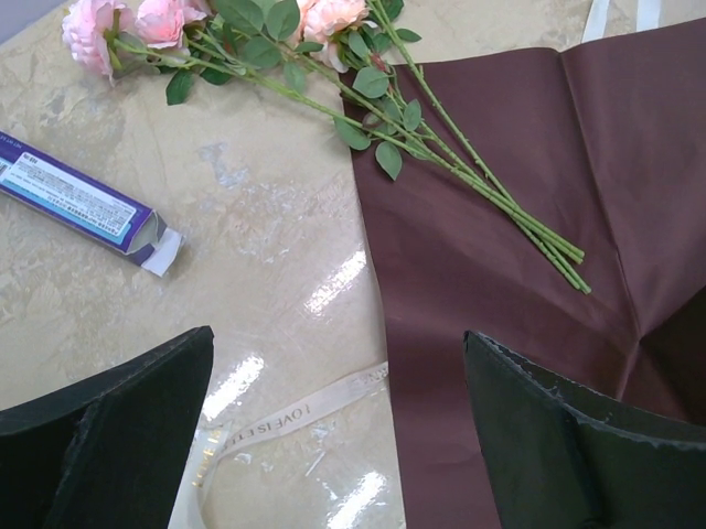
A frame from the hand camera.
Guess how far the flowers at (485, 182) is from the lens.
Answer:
18.4 inches.
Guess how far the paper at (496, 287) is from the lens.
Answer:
17.5 inches.
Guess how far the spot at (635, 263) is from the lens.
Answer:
18.3 inches.
